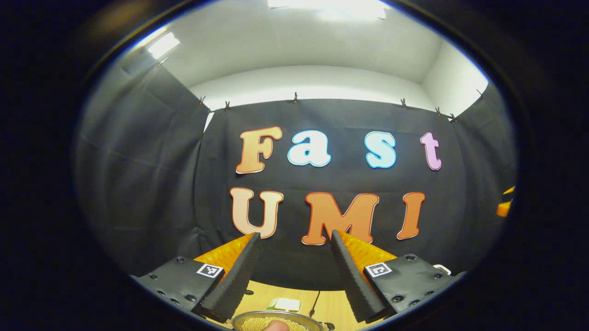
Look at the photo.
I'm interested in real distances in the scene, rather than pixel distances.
1. Determine the distance from point (218, 139) to point (170, 149).
34.5 centimeters.
2. Which is at a greater distance from the camera, point (280, 107) or point (372, 164)?
Point (280, 107).
3. Need depth of point (170, 149) from the camera.
68.4 centimeters.
